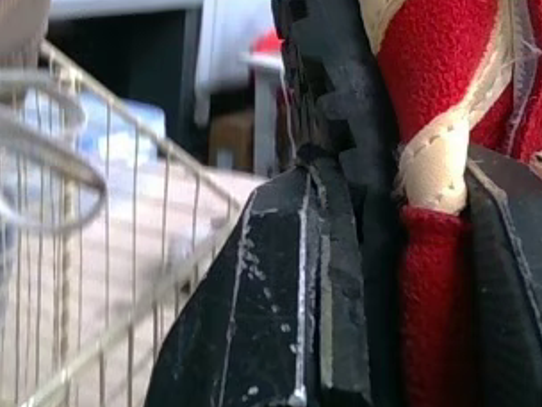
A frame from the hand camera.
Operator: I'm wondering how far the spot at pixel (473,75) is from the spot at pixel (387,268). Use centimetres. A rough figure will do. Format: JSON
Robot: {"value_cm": 3}
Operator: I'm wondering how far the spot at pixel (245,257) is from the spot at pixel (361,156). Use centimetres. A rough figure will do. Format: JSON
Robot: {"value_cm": 3}
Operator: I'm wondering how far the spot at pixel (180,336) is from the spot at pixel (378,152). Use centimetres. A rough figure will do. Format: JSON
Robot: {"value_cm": 4}
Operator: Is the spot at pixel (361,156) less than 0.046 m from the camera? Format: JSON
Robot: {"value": false}
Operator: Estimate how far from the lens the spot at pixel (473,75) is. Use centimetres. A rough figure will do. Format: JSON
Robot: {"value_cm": 9}
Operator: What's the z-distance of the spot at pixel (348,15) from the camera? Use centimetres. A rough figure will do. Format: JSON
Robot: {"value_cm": 10}
